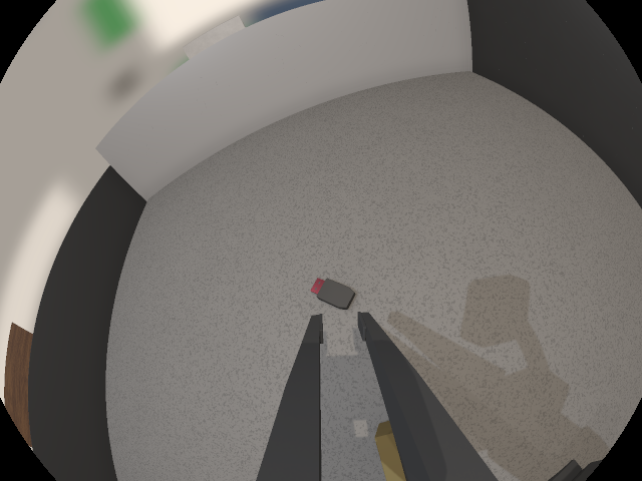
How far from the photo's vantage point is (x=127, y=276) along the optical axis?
337mm

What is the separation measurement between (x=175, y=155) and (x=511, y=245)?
651 millimetres

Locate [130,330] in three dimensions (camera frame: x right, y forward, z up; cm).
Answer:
(-31.7, 25.4, -15.0)

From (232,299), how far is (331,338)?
0.394 feet

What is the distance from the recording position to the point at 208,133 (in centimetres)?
43.0

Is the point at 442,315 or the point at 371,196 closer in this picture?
the point at 442,315

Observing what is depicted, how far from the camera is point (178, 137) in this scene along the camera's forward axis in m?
0.411

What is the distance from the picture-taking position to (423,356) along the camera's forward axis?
0.466ft

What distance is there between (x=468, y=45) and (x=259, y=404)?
0.807m

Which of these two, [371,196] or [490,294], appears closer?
[490,294]

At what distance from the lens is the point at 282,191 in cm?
29.7

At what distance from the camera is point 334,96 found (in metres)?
0.432

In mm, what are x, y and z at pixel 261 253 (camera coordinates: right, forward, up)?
(-68, 249, -14)

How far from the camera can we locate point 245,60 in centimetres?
32.5

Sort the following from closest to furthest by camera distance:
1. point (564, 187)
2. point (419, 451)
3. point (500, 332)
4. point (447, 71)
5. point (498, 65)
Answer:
point (419, 451), point (500, 332), point (564, 187), point (498, 65), point (447, 71)

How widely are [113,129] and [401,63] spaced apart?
0.705m

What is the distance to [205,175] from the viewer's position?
1.381ft
